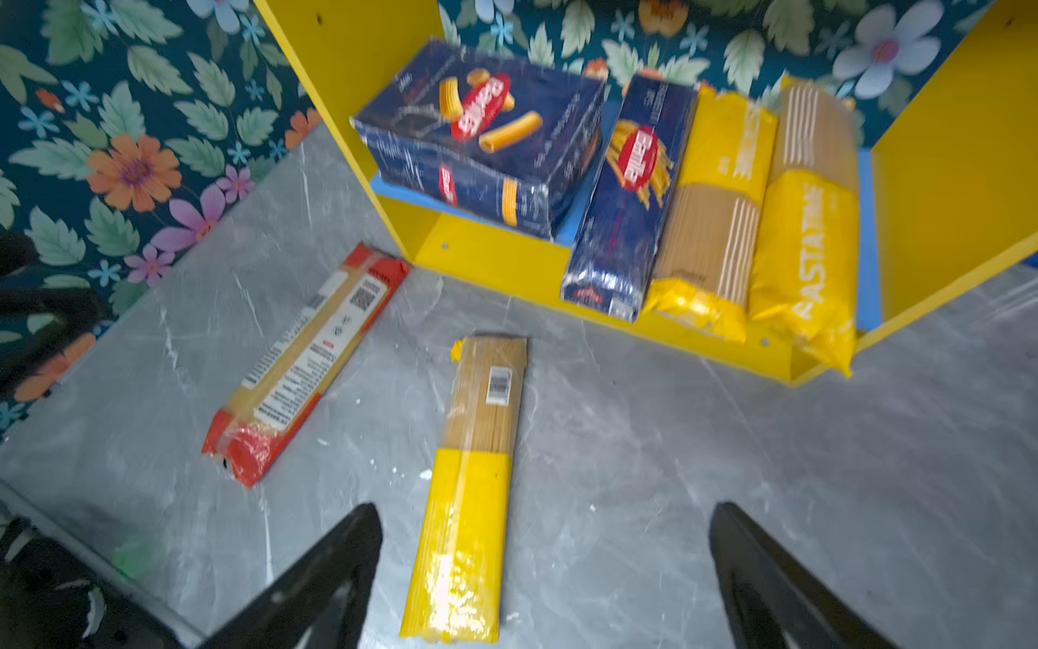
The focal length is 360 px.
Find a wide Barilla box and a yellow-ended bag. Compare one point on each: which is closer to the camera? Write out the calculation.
Wide Barilla box: pixel (477, 131), depth ~ 31.8 cm
Yellow-ended bag: pixel (805, 262), depth ~ 26.7 cm
Depths: 26.7 < 31.8
Closer: yellow-ended bag
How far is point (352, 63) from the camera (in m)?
0.325
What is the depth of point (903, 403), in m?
0.403
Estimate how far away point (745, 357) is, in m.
0.421
